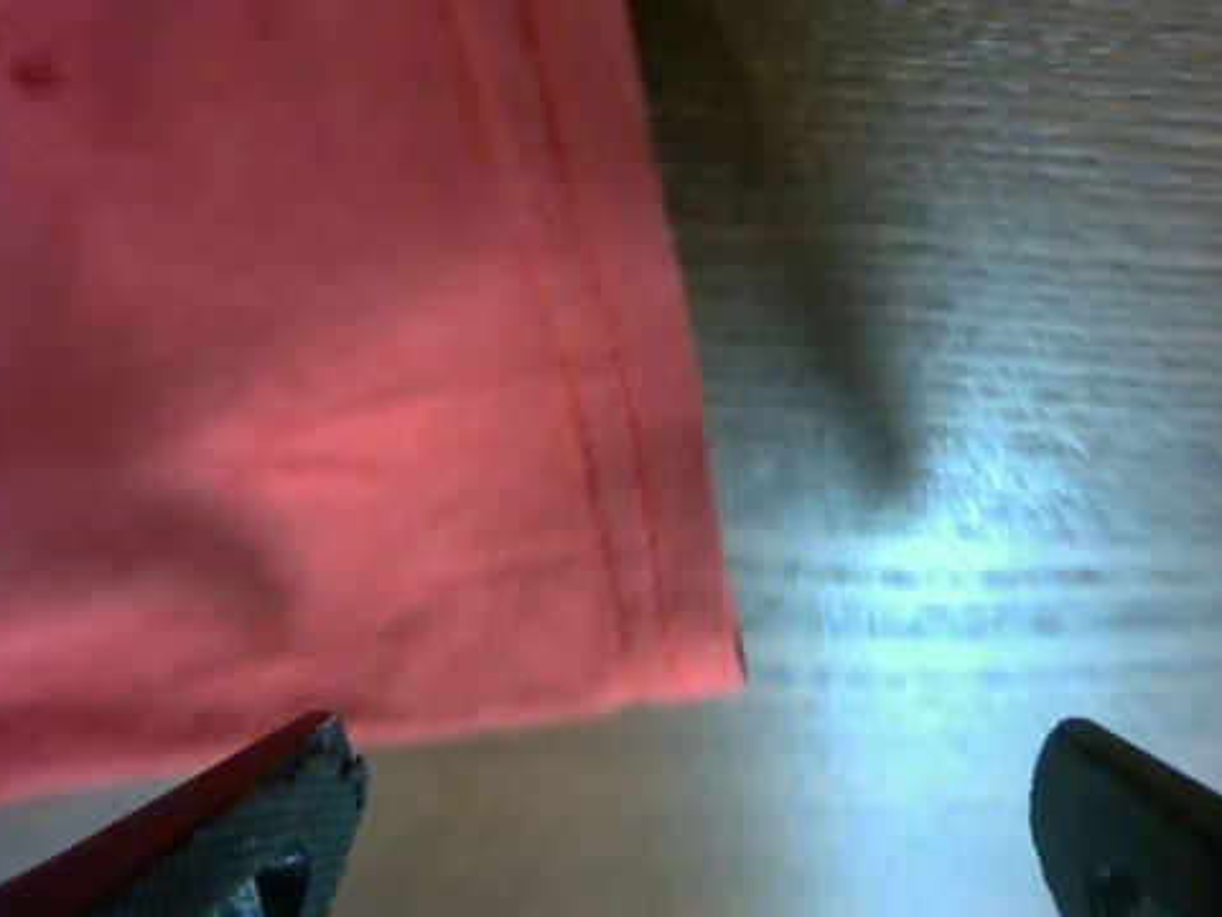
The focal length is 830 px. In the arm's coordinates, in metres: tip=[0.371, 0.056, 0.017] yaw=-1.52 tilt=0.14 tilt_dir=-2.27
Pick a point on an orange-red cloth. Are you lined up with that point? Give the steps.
Orange-red cloth: at (299, 457)
Where the gripper would land: (675, 611)
Error right in the image ≈ -0.046 m
Error up in the image ≈ 0.027 m
Image right, in the arm's axes = (cos(yaw), sin(yaw)) = (cos(-1.52), sin(-1.52)) = (0.051, -0.999)
Image up, in the arm's axes = (-sin(yaw), cos(yaw)) = (0.999, 0.051)
Move = error right × image right + error up × image up = -0.046 × (0.051, -0.999) + 0.027 × (0.999, 0.051) = (0.025, 0.047) m
Target = tip + move = (0.371, 0.056) + (0.025, 0.047) = (0.396, 0.103) m
Distance to move = √(0.025² + 0.047²) = 0.053 m
Lined up (within 0.02 m)? 0.053 ≥ 0.02, so no
